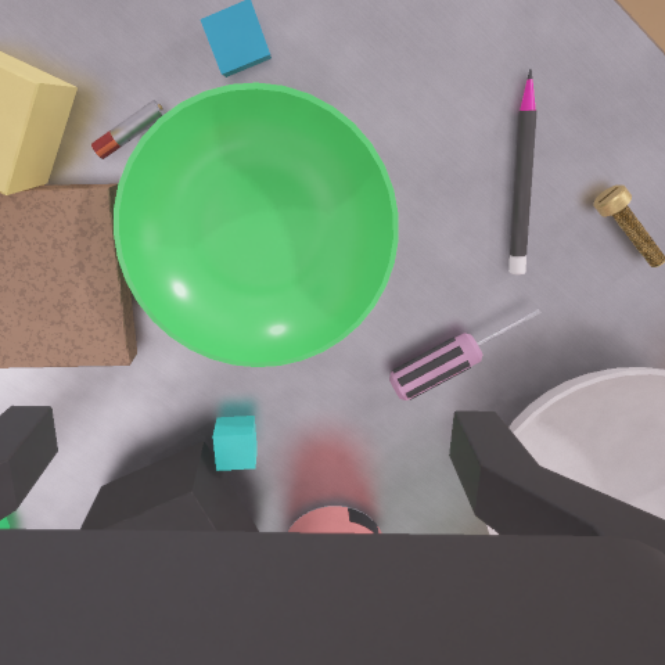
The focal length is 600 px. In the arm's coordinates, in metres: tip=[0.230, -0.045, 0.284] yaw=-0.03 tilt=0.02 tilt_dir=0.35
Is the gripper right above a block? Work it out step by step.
Block: at (236, 38)
Spot straight below the gripper: (273, 236)
Error right in the image ≈ -0.019 m
Error up in the image ≈ 0.105 m
Image right, in the arm's axes = (cos(yaw), sin(yaw)) = (cos(-0.03), sin(-0.03)) = (1.000, -0.030)
Image up, in the arm's axes = (-sin(yaw), cos(yaw)) = (0.030, 1.000)
Move = error right × image right + error up × image up = -0.019 × (1.000, -0.030) + 0.105 × (0.030, 1.000) = (-0.016, 0.106) m
Target = tip + move = (0.230, -0.045) + (-0.016, 0.106) = (0.214, 0.061) m
Distance to move = √((-0.016)² + 0.106²) = 0.107 m
Lined up (within 0.02 m)? 0.107 ≥ 0.02, so no
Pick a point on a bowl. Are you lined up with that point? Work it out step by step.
Bowl: at (255, 225)
Spot straight below the gripper: (273, 236)
Error right in the image ≈ -0.011 m
Error up in the image ≈ 0.007 m
Image right, in the arm's axes = (cos(yaw), sin(yaw)) = (cos(-0.03), sin(-0.03)) = (1.000, -0.030)
Image up, in the arm's axes = (-sin(yaw), cos(yaw)) = (0.030, 1.000)
Move = error right × image right + error up × image up = -0.011 × (1.000, -0.030) + 0.007 × (0.030, 1.000) = (-0.011, 0.007) m
Target = tip + move = (0.230, -0.045) + (-0.011, 0.007) = (0.219, -0.038) m
Distance to move = √((-0.011)² + 0.007²) = 0.013 m
Lined up (within 0.02 m)? 0.013 < 0.02, so yes
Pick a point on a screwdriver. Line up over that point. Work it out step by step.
Screwdriver: at (442, 363)
Spot straight below the gripper: (273, 236)
Error right in the image ≈ 0.105 m
Error up in the image ≈ -0.075 m
Image right, in the arm's axes = (cos(yaw), sin(yaw)) = (cos(-0.03), sin(-0.03)) = (1.000, -0.030)
Image up, in the arm's axes = (-sin(yaw), cos(yaw)) = (0.030, 1.000)
Move = error right × image right + error up × image up = 0.105 × (1.000, -0.030) + (-0.075) × (0.030, 1.000) = (0.103, -0.078) m
Target = tip + move = (0.230, -0.045) + (0.103, -0.078) = (0.333, -0.123) m
Distance to move = √(0.103² + (-0.078)²) = 0.129 m
Lined up before the move (within 0.02 m)? 0.129 ≥ 0.02, so no
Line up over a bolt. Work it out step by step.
Bolt: at (629, 222)
Spot straight below the gripper: (273, 236)
Error right in the image ≈ 0.209 m
Error up in the image ≈ 0.012 m
Image right, in the arm's axes = (cos(yaw), sin(yaw)) = (cos(-0.03), sin(-0.03)) = (1.000, -0.030)
Image up, in the arm's axes = (-sin(yaw), cos(yaw)) = (0.030, 1.000)
Move = error right × image right + error up × image up = 0.209 × (1.000, -0.030) + 0.012 × (0.030, 1.000) = (0.209, 0.006) m
Target = tip + move = (0.230, -0.045) + (0.209, 0.006) = (0.439, -0.039) m
Distance to move = √(0.209² + 0.006²) = 0.209 m
Lined up before the move (within 0.02 m)? 0.209 ≥ 0.02, so no
